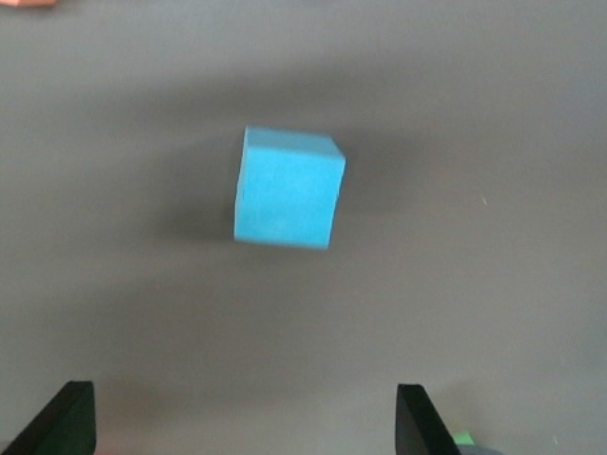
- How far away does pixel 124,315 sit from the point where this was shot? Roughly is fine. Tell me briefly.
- Approximately 40 centimeters.
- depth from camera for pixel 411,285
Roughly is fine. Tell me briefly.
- That's 42 centimeters.
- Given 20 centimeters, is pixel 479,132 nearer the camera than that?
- No.
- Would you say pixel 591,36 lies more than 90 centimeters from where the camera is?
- No.
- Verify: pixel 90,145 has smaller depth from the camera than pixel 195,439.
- Yes.
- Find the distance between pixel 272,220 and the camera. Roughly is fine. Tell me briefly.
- That's 32 centimeters.
